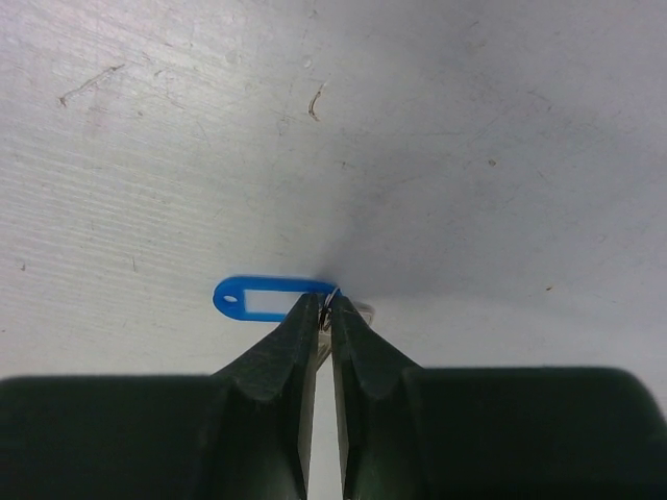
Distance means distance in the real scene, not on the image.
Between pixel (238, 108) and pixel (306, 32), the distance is 0.03 meters.
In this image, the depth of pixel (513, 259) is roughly 0.15 meters.
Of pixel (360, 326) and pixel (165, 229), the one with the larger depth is pixel (165, 229).
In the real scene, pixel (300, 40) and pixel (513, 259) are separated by 0.10 meters, point to point.
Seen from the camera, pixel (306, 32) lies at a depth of 0.10 meters.
